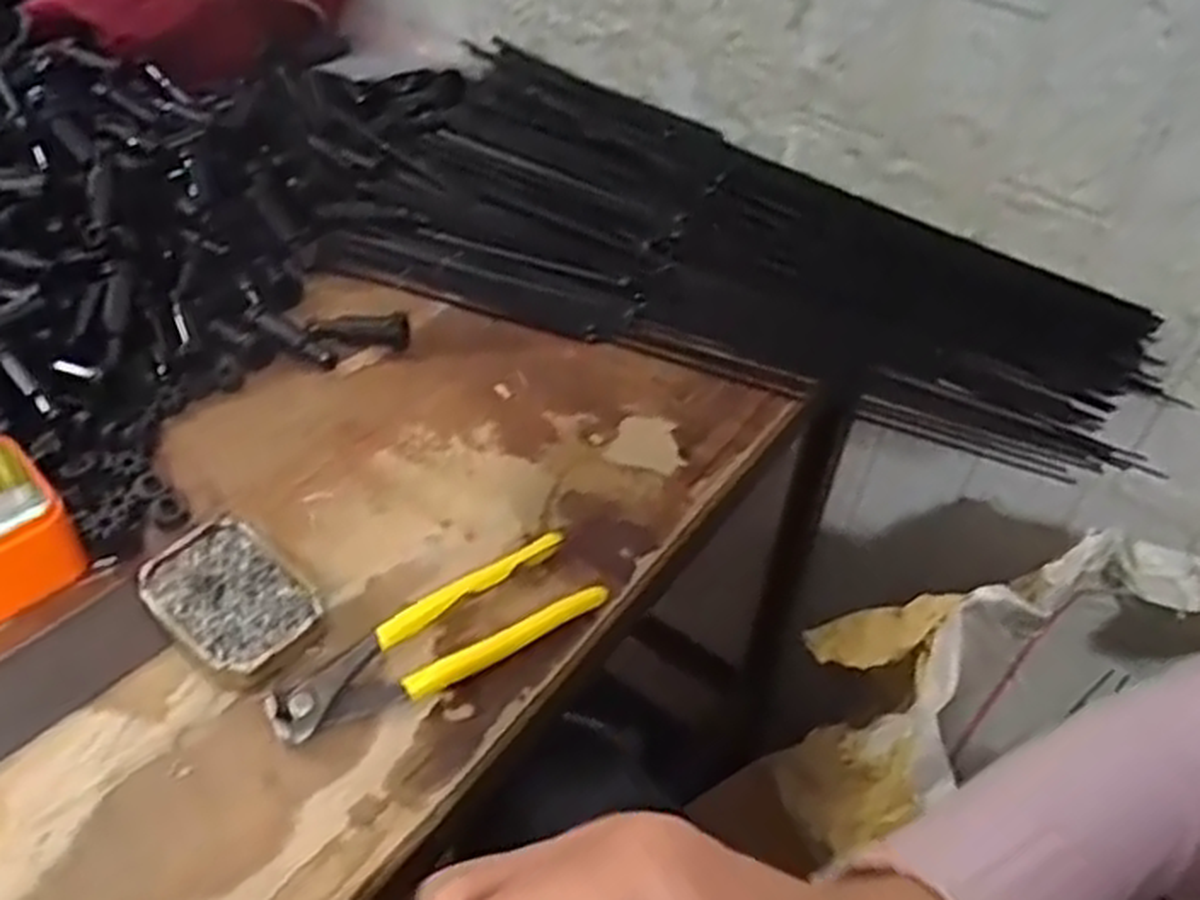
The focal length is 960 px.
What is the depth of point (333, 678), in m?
0.463
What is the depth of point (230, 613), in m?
0.465
